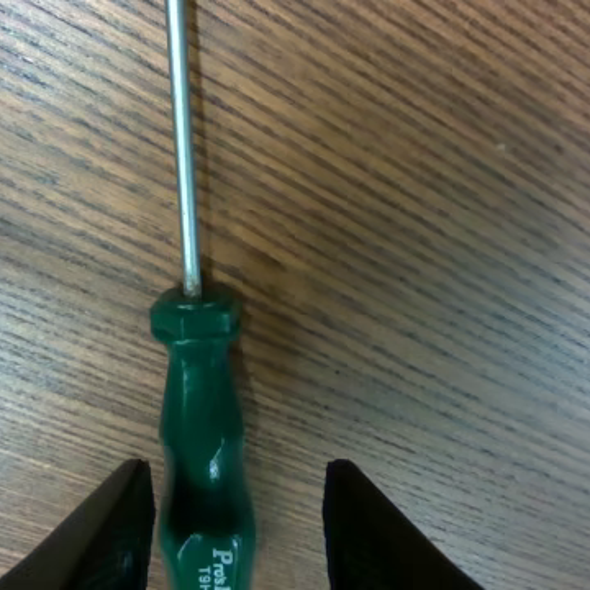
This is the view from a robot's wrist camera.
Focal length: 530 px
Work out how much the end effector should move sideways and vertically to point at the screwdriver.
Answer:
0.2 inches left and 0.4 inches down in the gripper's own frame.
